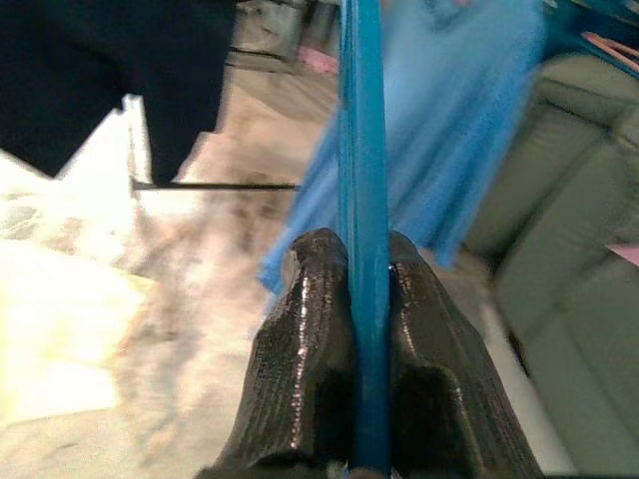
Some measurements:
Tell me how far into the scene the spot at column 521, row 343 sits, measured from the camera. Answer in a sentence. The spot at column 521, row 343 has a depth from the camera of 36.2 in.
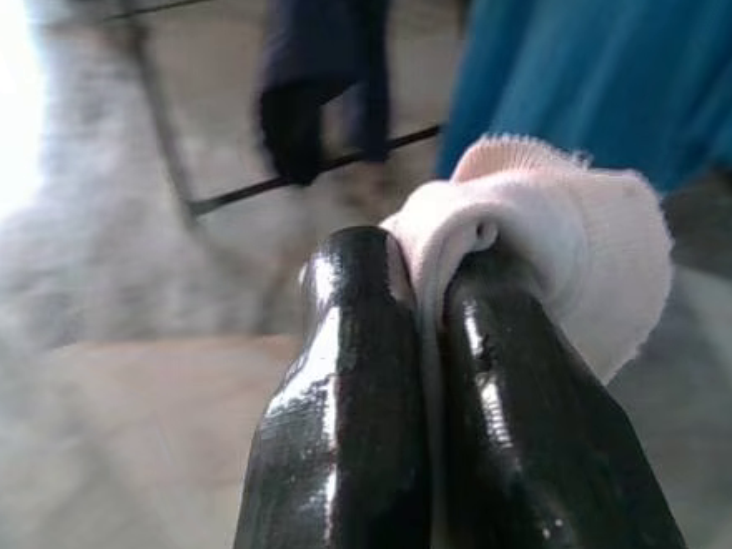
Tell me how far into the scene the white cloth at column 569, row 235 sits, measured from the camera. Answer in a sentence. The white cloth at column 569, row 235 has a depth from the camera of 3.6 in.
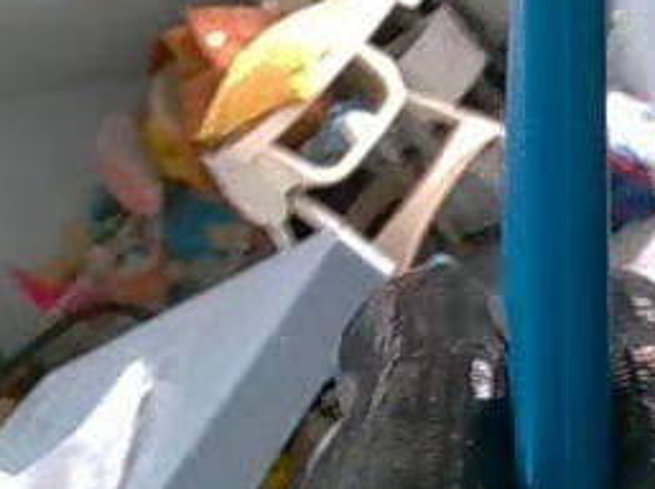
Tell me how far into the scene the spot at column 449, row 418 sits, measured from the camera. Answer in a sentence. The spot at column 449, row 418 has a depth from the camera of 2.6 in.
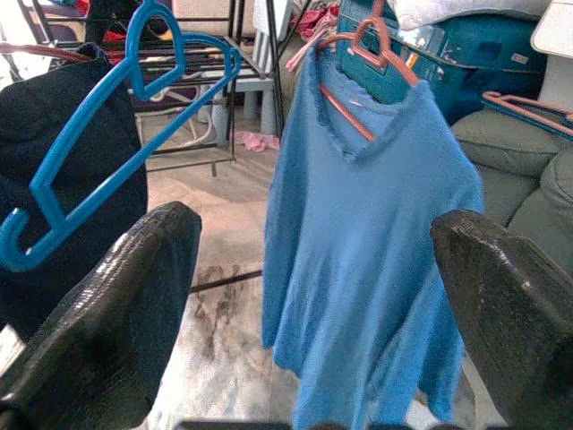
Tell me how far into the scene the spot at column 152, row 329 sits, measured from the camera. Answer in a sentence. The spot at column 152, row 329 has a depth from the camera of 2.9 in.
